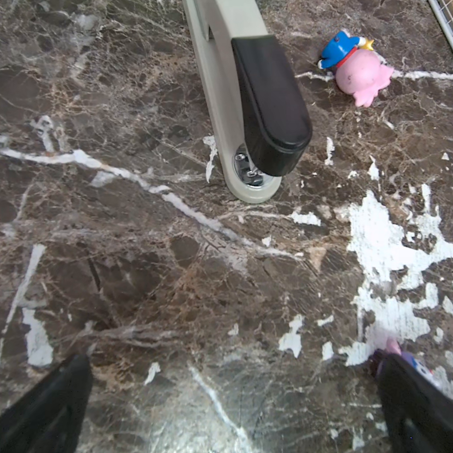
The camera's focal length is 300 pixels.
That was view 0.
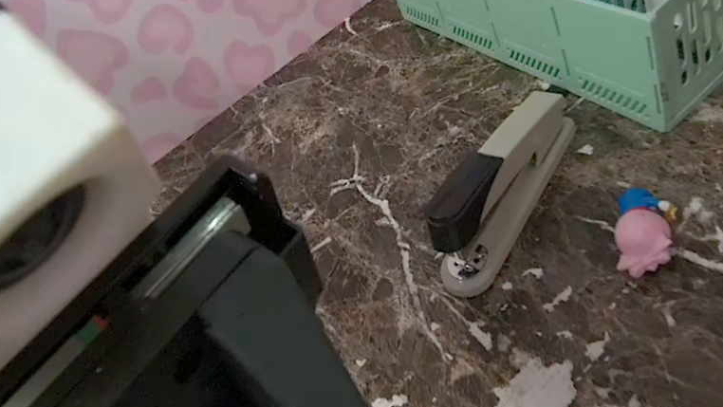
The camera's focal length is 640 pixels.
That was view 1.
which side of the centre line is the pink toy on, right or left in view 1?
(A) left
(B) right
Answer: B
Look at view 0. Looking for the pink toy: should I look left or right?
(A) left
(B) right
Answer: B
